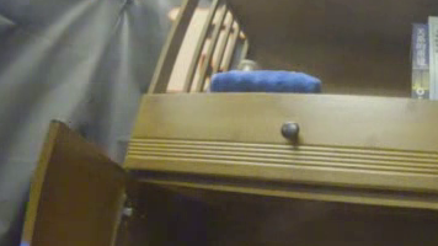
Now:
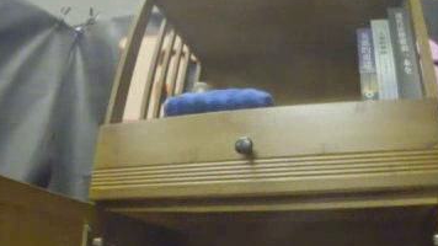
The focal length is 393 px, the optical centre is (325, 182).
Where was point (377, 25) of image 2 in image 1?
[434, 22]
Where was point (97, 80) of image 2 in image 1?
[143, 48]
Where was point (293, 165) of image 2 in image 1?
[337, 155]
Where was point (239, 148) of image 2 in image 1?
[284, 132]
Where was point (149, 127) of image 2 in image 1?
[193, 101]
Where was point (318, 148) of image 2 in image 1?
[365, 141]
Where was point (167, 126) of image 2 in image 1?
[212, 101]
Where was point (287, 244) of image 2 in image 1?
[315, 232]
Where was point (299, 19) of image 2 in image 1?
[356, 7]
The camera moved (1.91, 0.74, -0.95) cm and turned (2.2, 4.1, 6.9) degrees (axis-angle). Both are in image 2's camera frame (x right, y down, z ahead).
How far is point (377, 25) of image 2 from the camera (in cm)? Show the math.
Match in image 1: (434, 22)
Lens distortion: too large to triangulate
Depth by eye ≈ 73.7 cm
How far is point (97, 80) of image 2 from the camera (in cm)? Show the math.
Match in image 1: (143, 48)
Lens distortion: too large to triangulate
Depth by eye ≈ 99.5 cm
